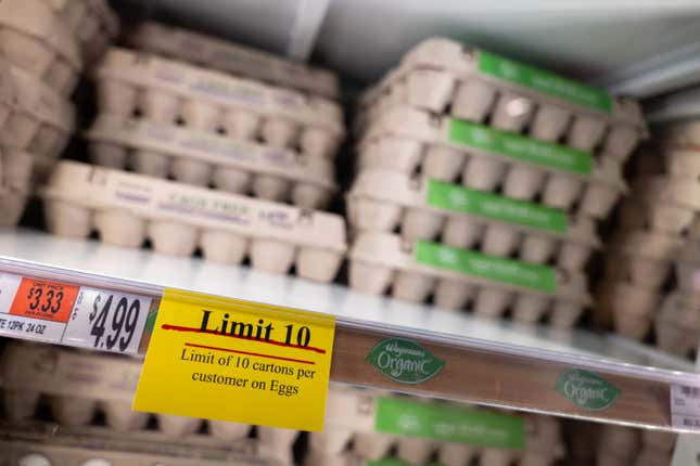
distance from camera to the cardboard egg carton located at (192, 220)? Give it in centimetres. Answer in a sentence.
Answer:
In this image, the depth of the cardboard egg carton located at (192, 220) is roughly 60.3 centimetres.
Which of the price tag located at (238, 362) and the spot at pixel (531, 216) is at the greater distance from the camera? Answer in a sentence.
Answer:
Depth comparison of the price tag located at (238, 362) and the spot at pixel (531, 216): the farther is the spot at pixel (531, 216).
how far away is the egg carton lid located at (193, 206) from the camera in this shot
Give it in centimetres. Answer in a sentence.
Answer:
Seen from the camera, the egg carton lid located at (193, 206) lies at a depth of 60.6 centimetres.
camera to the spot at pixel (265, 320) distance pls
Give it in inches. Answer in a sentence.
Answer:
The estimated depth of the spot at pixel (265, 320) from the camera is 15.1 inches.
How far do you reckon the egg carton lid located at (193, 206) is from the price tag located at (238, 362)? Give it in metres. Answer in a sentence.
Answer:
The actual distance between the egg carton lid located at (193, 206) and the price tag located at (238, 362) is close to 0.265 metres.
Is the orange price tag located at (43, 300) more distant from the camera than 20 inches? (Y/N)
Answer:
N
